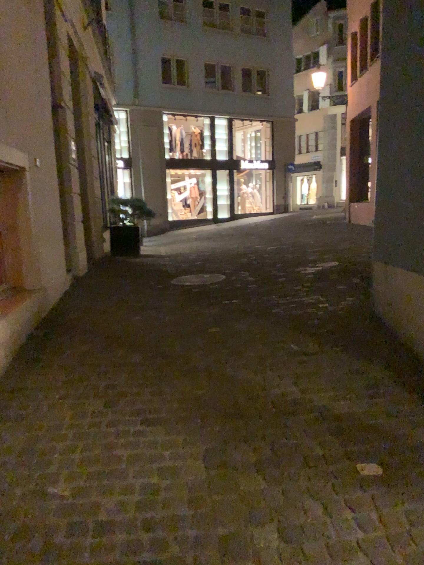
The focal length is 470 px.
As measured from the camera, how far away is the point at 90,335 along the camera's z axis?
3.74 m

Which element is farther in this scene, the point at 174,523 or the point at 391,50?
the point at 391,50

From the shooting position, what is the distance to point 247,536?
1771 millimetres

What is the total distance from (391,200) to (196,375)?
1.99m

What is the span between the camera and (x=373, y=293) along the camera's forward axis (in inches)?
153

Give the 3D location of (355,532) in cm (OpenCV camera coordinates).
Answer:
(54, 96, 175)

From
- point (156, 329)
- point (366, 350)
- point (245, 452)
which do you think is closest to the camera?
point (245, 452)

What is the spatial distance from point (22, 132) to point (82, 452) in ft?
8.74

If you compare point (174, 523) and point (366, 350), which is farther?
point (366, 350)

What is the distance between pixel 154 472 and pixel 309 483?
682 millimetres

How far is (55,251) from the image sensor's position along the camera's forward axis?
188 inches

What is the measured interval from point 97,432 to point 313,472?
1.09m

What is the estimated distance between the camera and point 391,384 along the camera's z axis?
2850 mm

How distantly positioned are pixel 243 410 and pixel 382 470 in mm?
808

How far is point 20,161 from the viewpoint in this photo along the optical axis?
144 inches

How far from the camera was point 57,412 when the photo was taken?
2.58 m

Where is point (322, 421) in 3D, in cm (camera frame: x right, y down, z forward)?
(59, 77, 248)

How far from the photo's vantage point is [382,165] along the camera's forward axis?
360 cm

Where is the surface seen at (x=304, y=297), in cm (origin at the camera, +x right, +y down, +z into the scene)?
(90, 21, 452)

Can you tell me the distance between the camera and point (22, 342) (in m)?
3.49

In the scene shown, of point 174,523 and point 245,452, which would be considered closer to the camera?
point 174,523

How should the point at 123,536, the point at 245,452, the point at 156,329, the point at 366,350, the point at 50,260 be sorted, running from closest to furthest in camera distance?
the point at 123,536 → the point at 245,452 → the point at 366,350 → the point at 156,329 → the point at 50,260

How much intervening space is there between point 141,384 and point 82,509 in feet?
3.60
